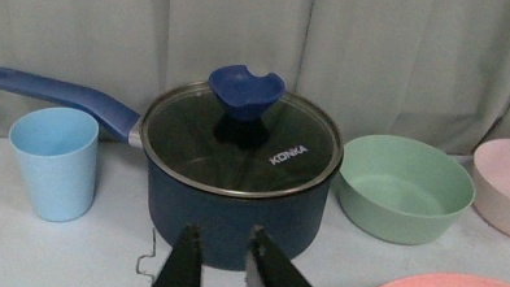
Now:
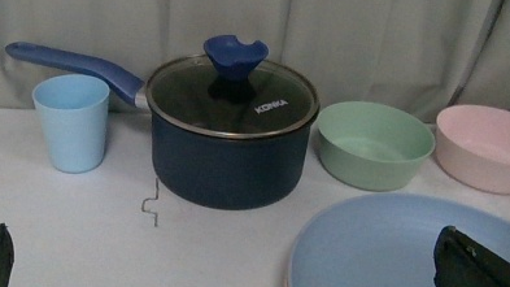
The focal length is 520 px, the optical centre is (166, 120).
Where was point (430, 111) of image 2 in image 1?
[464, 141]
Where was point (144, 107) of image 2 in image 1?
[139, 147]
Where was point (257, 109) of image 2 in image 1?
[272, 160]
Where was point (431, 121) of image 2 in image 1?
[464, 153]
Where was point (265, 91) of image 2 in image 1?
[280, 131]
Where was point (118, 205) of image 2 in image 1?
[109, 265]
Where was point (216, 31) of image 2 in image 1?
[222, 57]
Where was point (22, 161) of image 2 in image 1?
[0, 206]
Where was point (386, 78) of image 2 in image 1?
[414, 107]
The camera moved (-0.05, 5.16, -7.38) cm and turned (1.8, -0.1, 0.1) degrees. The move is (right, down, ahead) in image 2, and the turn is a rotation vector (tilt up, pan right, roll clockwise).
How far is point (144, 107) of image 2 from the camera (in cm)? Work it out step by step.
Match in image 1: (139, 147)
Lens distortion: small
Without the rotation = (139, 147) rotated by (-1.8, 0.1, -0.1) degrees = (140, 163)
Disparity in y = 163 - 107 = 56 px
Pixels from centre = 163 - 120 = 43 px
Depth = (focal length * move down - pixels from centre * move ahead) / disparity = (520 * 5.16 - 43 * (-7.38)) / 56 = (2683.2 - (-317.34)) / 56 = 3000.54 / 56 = 53.6 cm
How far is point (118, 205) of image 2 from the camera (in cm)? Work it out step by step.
Match in image 1: (109, 265)
Lens distortion: small
Without the rotation = (109, 265) rotated by (-1.8, 0.1, -0.1) degrees = (110, 283)
Disparity in y = 283 - 205 = 78 px
Pixels from centre = 283 - 120 = 163 px
Depth = (focal length * move down - pixels from centre * move ahead) / disparity = (520 * 5.16 - 163 * (-7.38)) / 78 = (2683.2 - (-1202.94)) / 78 = 3886.14 / 78 = 49.8 cm
